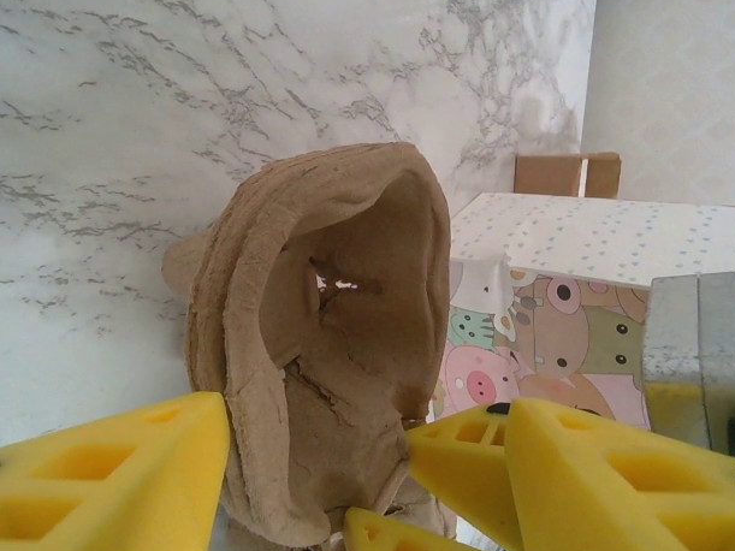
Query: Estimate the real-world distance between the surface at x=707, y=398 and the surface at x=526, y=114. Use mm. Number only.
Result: 399
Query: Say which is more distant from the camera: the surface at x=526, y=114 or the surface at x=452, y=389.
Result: surface at x=526, y=114
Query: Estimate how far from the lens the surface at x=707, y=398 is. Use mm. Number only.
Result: 76
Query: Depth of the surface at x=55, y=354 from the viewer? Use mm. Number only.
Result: 131
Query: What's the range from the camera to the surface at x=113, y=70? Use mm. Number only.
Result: 133
